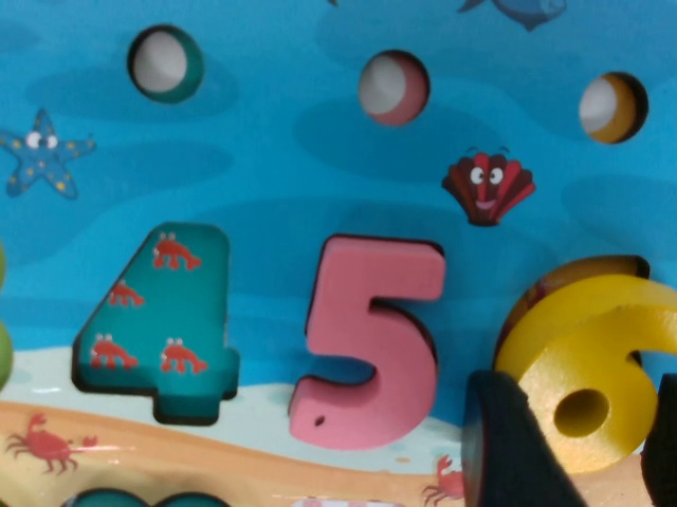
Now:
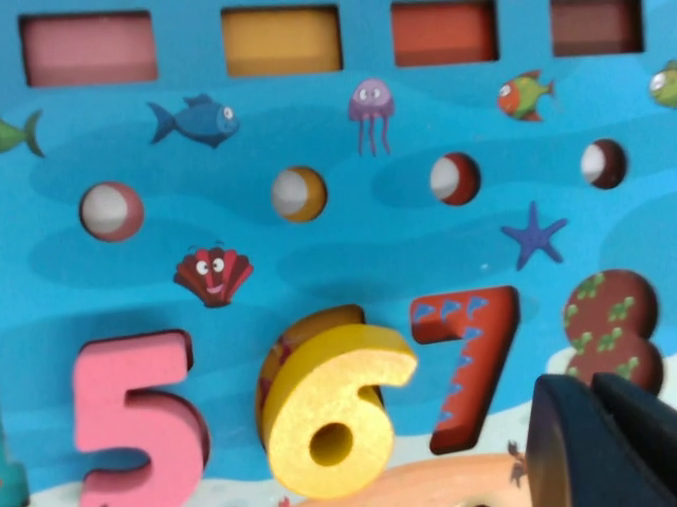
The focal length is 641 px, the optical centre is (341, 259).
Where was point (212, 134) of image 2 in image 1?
[531, 13]
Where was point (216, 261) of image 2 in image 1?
[495, 171]
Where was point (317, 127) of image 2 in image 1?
[658, 27]
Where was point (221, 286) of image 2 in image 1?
[493, 202]
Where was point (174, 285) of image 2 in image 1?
[440, 190]
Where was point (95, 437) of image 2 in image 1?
[329, 342]
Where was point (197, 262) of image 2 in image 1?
[473, 168]
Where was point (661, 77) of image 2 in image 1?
out of view
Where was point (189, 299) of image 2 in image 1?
[454, 210]
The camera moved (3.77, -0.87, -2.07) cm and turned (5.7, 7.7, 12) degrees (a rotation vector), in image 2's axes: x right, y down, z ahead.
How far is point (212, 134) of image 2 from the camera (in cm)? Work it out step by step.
Match in image 1: (531, 13)
Lens distortion: small
With the camera's turn undone = (531, 13) rotated by (-5.7, -7.7, -12) degrees = (391, 65)
Shift in x = 391 - 212 = 179 px
Pixels from centre = 391 - 341 = 50 px
Depth = (focal length * move right - pixels from centre * move ahead) / shift = (641 * 3.77 - 50 * (-2.07)) / 179 = (2416.57 - (-103.5)) / 179 = 2520.07 / 179 = 14.1 cm
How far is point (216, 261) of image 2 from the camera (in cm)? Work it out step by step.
Match in image 1: (495, 171)
Lens distortion: small
With the camera's turn undone = (495, 171) rotated by (-5.7, -7.7, -12) degrees = (391, 216)
Shift in x = 391 - 216 = 175 px
Pixels from centre = 391 - 341 = 50 px
Depth = (focal length * move right - pixels from centre * move ahead) / shift = (641 * 3.77 - 50 * (-2.07)) / 175 = (2416.57 - (-103.5)) / 175 = 2520.07 / 175 = 14.4 cm
